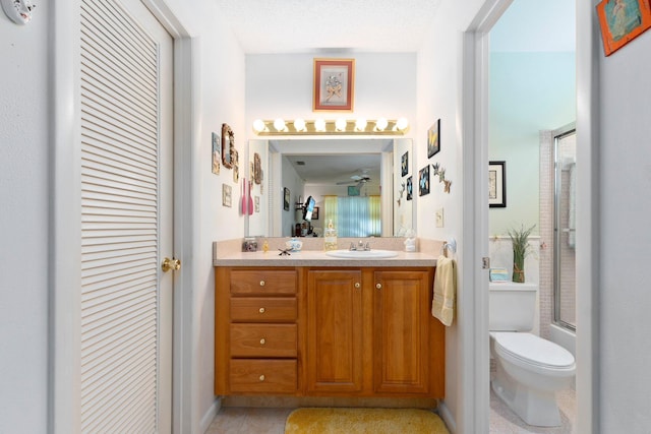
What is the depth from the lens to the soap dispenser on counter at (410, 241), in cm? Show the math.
Opposite edges: (410, 228), (410, 252)
True size across the view ≈ 17.5 cm
Apparent size = 252 - 228 = 24 px
Focal length ≈ 320 px
Depth = focal length × true size / apparent size = 320 × 17.5 / 24 = 233.3 cm
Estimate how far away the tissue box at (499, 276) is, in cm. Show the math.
Opposite edges: (489, 275), (508, 275)
True size across the view ≈ 14.7 cm
Apparent size = 508 - 489 = 19 px
Depth = focal length × true size / apparent size = 320 × 14.7 / 19 = 247.6 cm
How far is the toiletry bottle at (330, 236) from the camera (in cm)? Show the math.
Opposite edges: (330, 219), (330, 250)
True size across the view ≈ 24.5 cm
Apparent size = 250 - 219 = 31 px
Depth = focal length × true size / apparent size = 320 × 24.5 / 31 = 252.9 cm
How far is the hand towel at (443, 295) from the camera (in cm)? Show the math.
Opposite edges: (447, 257), (442, 324)
True size across the view ≈ 35.6 cm
Apparent size = √((447 - 442)² + (324 - 257)²) = 67 px
Depth = focal length × true size / apparent size = 320 × 35.6 / 67 = 170.0 cm
